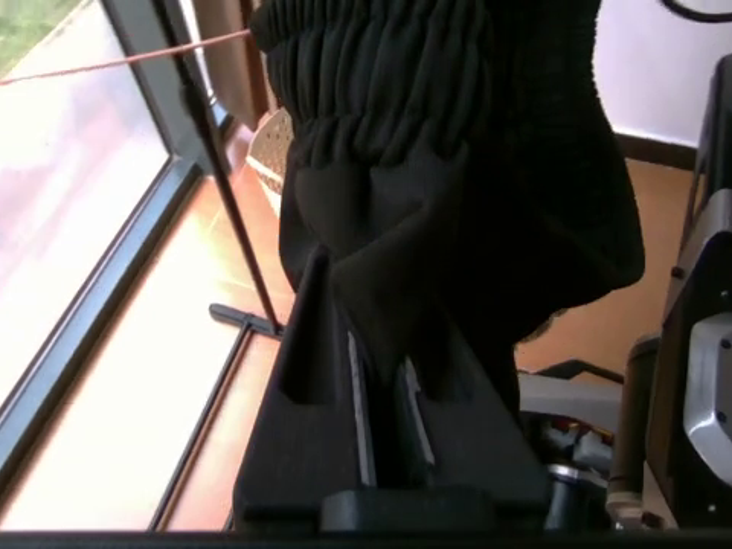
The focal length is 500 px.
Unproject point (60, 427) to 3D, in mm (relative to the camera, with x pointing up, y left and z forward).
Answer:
(-389, 776, 1185)

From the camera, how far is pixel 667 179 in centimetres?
162.4

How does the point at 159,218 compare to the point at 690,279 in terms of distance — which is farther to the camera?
the point at 159,218

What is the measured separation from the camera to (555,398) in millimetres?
1004

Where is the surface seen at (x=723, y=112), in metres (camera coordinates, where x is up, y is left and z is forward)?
(0.168, -0.368, 0.542)

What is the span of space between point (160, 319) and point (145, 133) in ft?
1.842

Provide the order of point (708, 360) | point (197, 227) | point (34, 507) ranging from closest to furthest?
point (708, 360), point (34, 507), point (197, 227)

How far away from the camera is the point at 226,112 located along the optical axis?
1.558 meters

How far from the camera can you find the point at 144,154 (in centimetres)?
145.0

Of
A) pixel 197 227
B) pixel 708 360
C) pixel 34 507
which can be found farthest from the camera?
pixel 197 227

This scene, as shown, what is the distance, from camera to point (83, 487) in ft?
3.674

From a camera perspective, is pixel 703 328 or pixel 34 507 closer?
pixel 703 328

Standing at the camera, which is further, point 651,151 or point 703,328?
point 651,151

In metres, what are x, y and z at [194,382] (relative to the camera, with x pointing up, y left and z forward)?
(-0.280, 0.449, 1.253)

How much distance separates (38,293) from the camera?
4.099ft

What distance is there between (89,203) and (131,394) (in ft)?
1.765

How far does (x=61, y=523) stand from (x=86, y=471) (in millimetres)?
117

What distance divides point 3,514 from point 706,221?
1449 mm

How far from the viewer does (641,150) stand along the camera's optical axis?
5.346 ft

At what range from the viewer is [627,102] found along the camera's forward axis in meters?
1.554

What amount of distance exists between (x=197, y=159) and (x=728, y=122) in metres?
1.360

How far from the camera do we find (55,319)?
1309mm

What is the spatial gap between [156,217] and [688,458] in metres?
1.417
